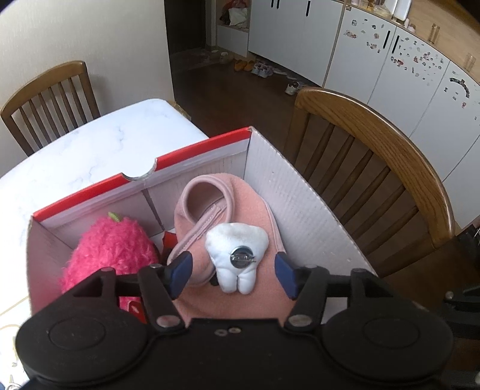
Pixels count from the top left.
**Question:** Which of the image's two halves, left or right, should you print if you want the fluffy pink toy @ [111, 249] in the print?
**Answer:** Left.

**Question:** If the fluffy pink toy @ [111, 249] is tapped gently on its left side as the camera sees it, so it shifts a bit, are the little white tooth toy @ [237, 255] and the fluffy pink toy @ [111, 249] closer together or further apart afterwards?
**Answer:** Closer together.

